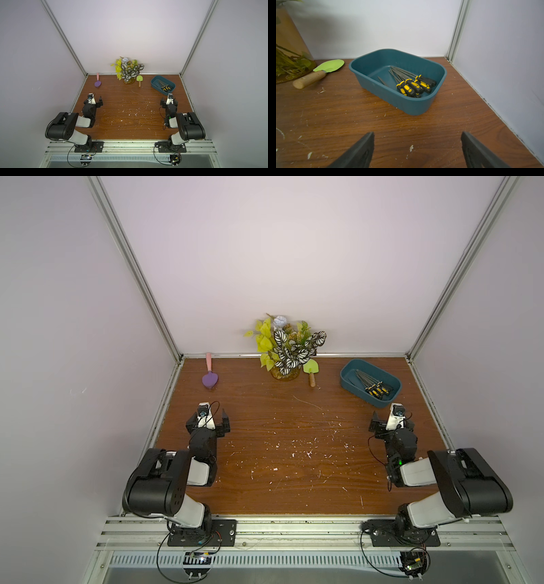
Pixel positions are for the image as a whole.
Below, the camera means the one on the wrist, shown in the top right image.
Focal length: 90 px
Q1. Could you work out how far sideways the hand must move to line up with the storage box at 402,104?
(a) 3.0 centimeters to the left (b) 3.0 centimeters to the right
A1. (a) 3.0 centimeters to the left

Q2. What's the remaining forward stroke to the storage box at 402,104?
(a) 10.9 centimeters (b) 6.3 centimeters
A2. (a) 10.9 centimeters

